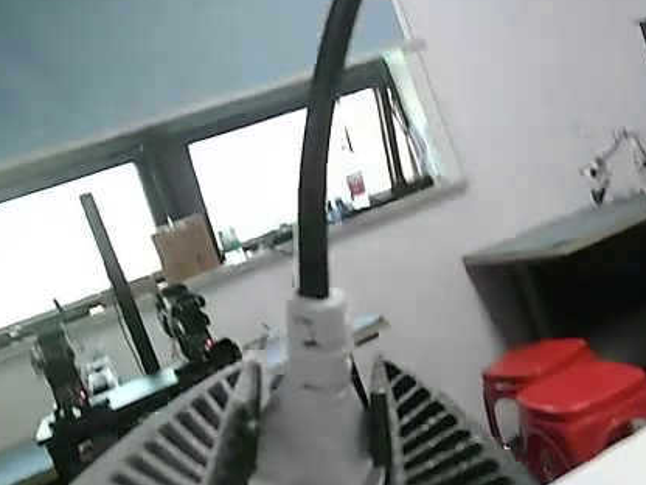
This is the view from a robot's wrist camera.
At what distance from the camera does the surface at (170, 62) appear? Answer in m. Around 1.725 m.
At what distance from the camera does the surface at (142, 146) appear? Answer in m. Around 1.812 m.
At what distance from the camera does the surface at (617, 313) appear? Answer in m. Around 1.887 m.
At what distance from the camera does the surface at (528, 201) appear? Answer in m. Around 2.025 m.
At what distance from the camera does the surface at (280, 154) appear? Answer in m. Around 1.937 m.
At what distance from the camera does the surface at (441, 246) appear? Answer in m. Around 1.964 m.
